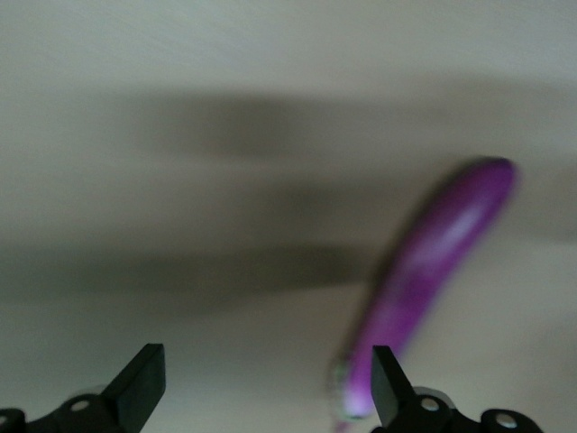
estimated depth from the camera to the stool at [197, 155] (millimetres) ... no stool in view
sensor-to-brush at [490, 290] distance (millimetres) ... not in this picture
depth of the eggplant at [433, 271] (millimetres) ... 232
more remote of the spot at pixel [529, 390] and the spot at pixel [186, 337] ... spot at pixel [529, 390]
